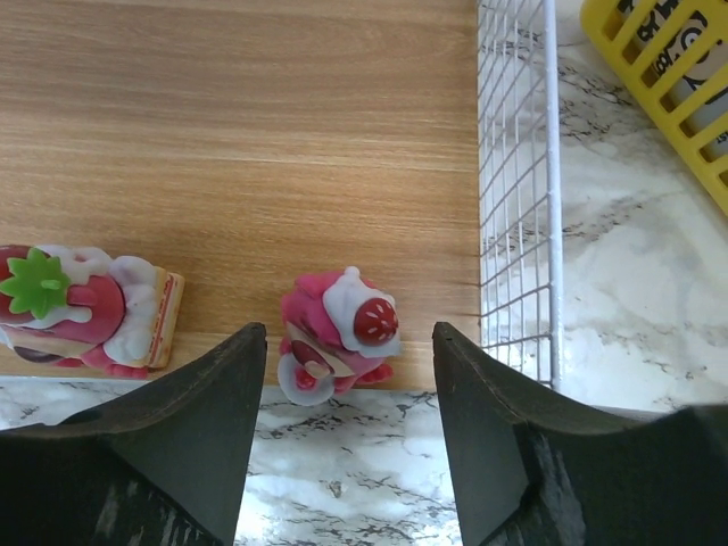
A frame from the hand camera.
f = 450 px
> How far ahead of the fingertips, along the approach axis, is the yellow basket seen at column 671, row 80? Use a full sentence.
The gripper's remaining advance to be level with the yellow basket seen at column 671, row 80 is 4 inches.
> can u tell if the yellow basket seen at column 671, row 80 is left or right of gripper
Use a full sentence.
With the gripper as reference, the yellow basket seen at column 671, row 80 sits to the right.
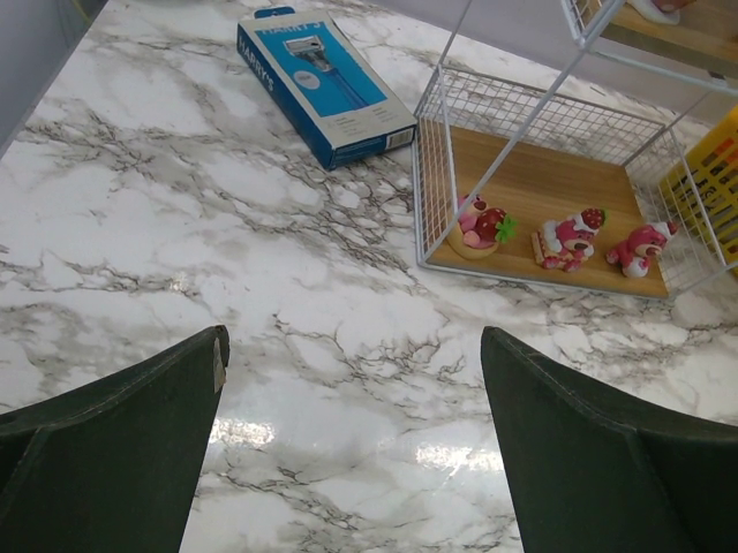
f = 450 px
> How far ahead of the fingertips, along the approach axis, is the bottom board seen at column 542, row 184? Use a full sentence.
The gripper's remaining advance to be level with the bottom board is 13 inches.
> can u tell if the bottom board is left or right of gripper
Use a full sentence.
With the gripper as reference, the bottom board sits to the right.
